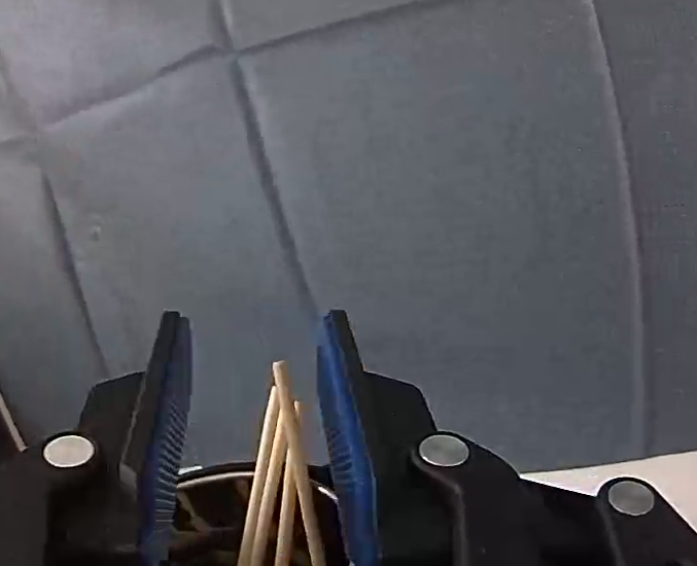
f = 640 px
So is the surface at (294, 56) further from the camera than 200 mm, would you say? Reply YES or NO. YES
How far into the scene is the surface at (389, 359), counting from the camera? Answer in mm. 404 mm
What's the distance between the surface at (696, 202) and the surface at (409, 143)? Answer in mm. 167 mm
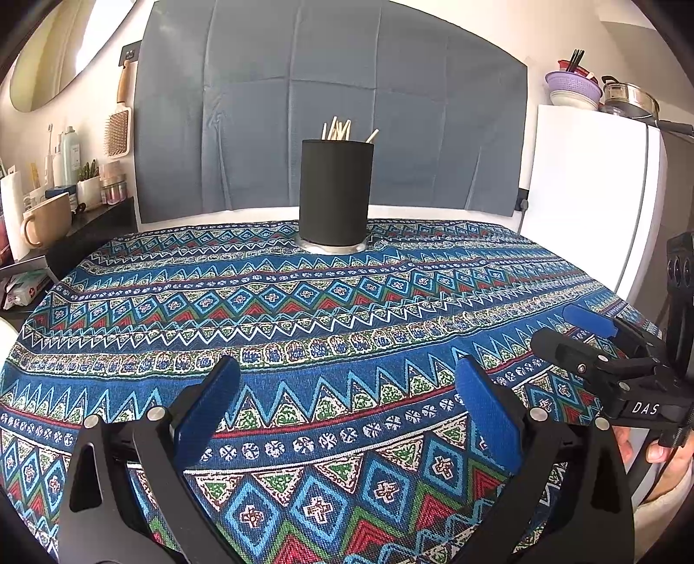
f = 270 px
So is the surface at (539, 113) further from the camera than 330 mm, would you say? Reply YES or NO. YES
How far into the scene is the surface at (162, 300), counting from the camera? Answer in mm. 243 mm
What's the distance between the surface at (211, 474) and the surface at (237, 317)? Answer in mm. 153 mm
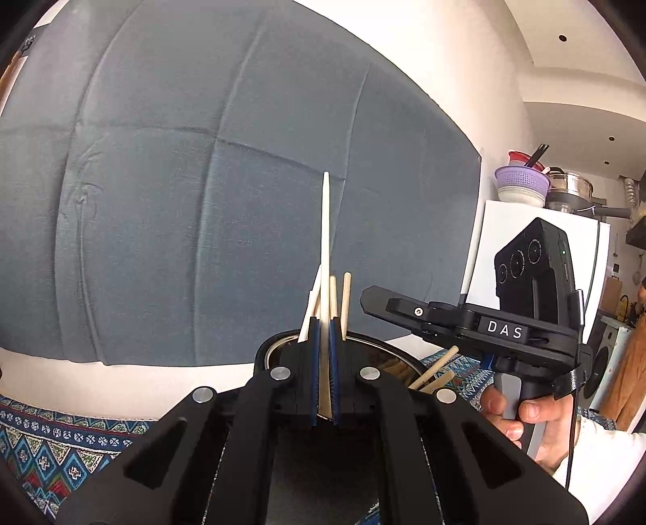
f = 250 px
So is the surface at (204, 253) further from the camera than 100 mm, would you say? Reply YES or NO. YES
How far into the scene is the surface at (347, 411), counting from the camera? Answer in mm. 66 mm
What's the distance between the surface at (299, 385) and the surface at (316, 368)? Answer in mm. 10 mm
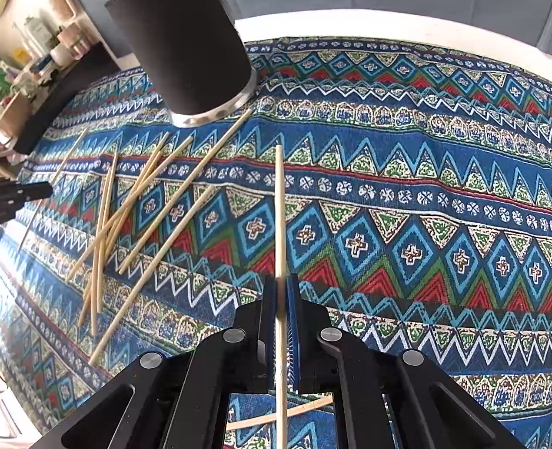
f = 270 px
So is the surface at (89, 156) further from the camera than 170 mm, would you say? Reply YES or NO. YES
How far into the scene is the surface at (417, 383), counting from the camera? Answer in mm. 55 mm
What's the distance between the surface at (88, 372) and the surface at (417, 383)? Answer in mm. 250 mm
